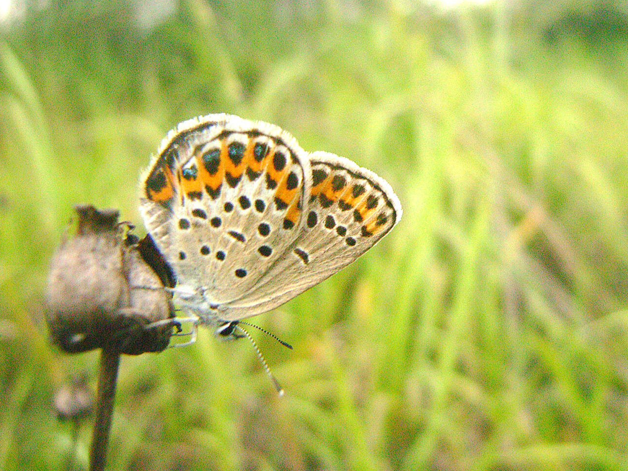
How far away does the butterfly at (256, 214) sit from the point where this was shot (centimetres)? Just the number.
4
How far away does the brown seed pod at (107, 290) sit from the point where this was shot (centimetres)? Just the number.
3
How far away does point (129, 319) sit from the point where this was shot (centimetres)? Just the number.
3
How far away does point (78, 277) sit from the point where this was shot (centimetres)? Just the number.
3
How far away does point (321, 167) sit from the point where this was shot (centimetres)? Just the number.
5
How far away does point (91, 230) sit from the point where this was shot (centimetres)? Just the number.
3
